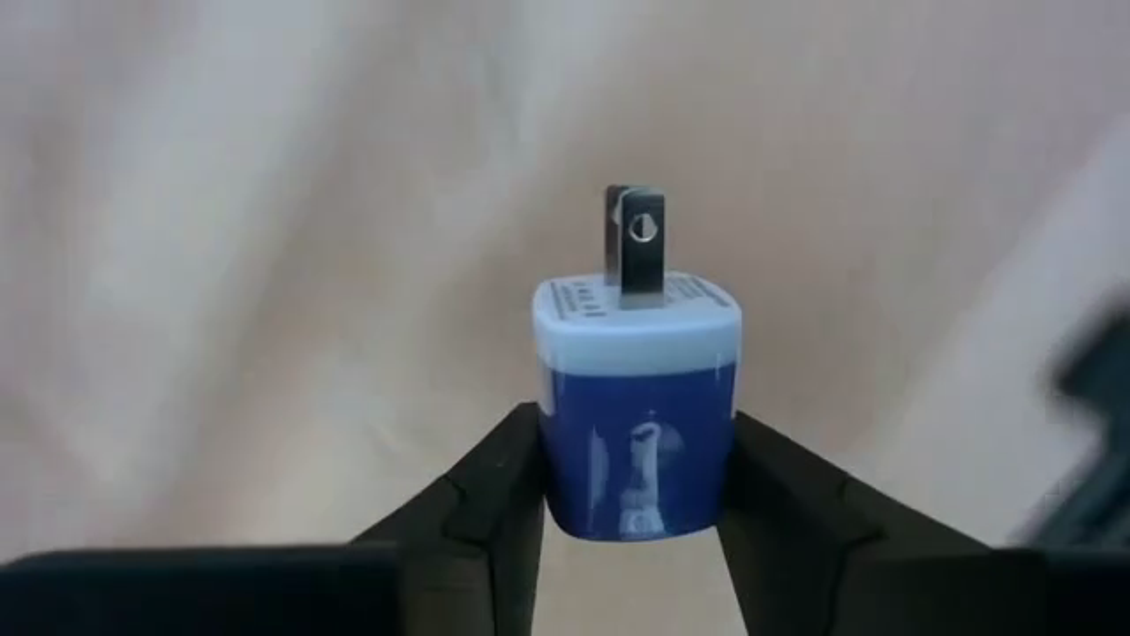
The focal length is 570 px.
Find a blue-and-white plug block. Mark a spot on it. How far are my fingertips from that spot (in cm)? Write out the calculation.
Where the fingertips would meet: at (622, 425), depth: about 11.0 cm
Blue-and-white plug block: at (638, 416), depth: about 8.0 cm
Ahead = object depth - fingertip depth = 8.0 - 11.0 = -3.0 cm
Right of the fingertips: about 0.0 cm
Down from the fingertips: about -0.6 cm
Straight-line distance = sqrt(ahead^2 + right^2 + down^2) = sqrt((-3.0)^2 + 0.0^2 + (-0.6)^2) = 3.1 cm
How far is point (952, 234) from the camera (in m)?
0.107
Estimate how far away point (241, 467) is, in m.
0.129
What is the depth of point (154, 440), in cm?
12.9
